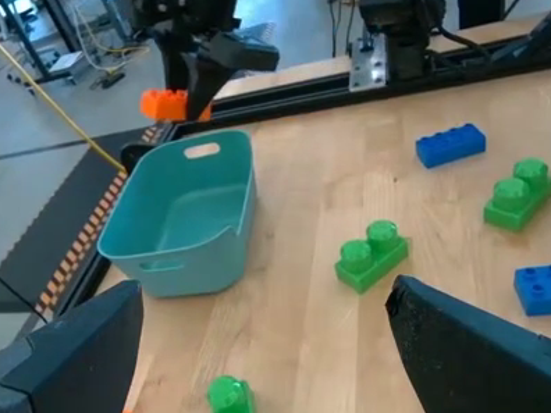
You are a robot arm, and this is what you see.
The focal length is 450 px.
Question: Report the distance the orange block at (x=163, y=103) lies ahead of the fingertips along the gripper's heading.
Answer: 354 mm.

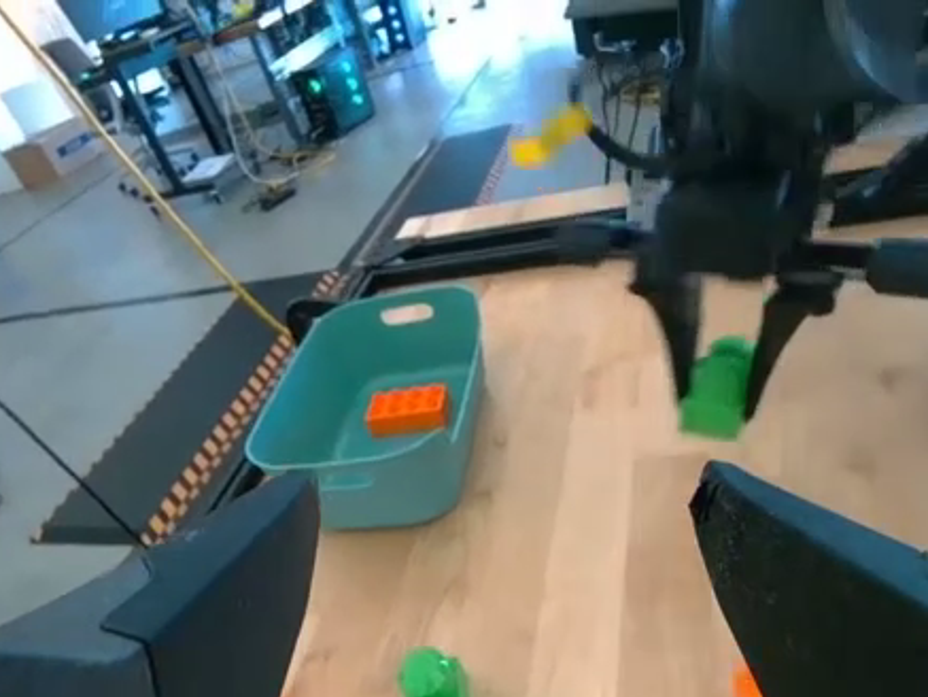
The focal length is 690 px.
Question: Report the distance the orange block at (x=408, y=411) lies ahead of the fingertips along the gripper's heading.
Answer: 419 mm.

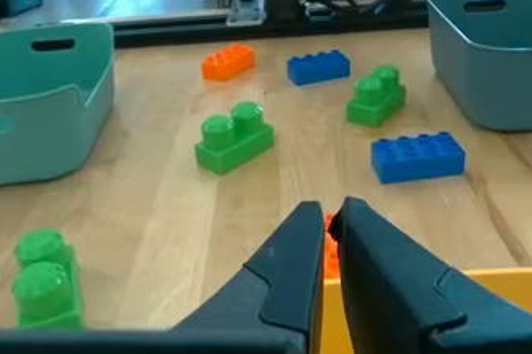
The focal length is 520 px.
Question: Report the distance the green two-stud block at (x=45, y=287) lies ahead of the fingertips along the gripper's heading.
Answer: 130 mm.

